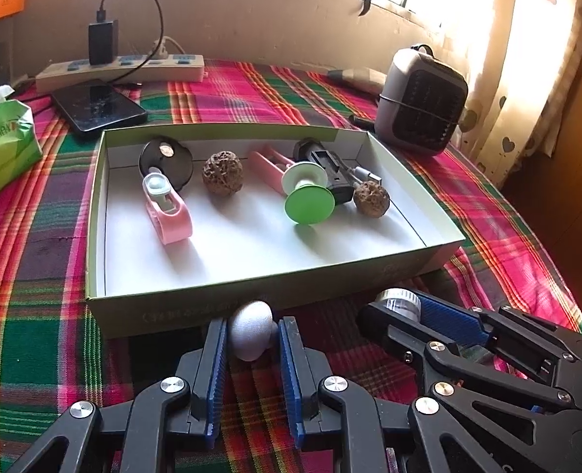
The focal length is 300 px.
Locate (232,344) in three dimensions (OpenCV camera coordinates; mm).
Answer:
(-23, 43, 114)

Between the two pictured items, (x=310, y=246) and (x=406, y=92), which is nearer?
(x=310, y=246)

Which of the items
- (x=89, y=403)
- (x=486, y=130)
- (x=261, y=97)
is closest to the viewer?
(x=89, y=403)

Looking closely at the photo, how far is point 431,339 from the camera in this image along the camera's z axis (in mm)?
114

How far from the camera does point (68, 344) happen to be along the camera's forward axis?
0.360 ft

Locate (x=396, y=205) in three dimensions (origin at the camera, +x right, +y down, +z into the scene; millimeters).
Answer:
(97, -29, 265)

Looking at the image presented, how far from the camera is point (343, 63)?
23.17 inches

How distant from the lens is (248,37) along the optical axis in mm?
490

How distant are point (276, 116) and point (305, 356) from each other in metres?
0.30

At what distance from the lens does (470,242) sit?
27.2 centimetres

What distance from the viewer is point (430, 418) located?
63mm

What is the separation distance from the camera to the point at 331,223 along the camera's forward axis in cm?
22.2

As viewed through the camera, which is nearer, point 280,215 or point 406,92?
point 280,215

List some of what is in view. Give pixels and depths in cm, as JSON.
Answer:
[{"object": "phone", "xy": [99, 111], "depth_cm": 24.4}, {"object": "power strip", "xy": [121, 70], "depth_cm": 31.5}, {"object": "black disc", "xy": [166, 157], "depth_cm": 18.8}, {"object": "green suction cup", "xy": [309, 206], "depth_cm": 20.0}, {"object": "small grey heater", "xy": [421, 101], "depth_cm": 32.3}, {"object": "shallow box", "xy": [228, 252], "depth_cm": 17.6}]

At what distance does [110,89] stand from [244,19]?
12.67 inches

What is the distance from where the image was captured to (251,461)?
10.3 cm

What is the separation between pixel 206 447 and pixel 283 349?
1.77 inches

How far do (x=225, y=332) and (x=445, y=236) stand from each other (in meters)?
0.19
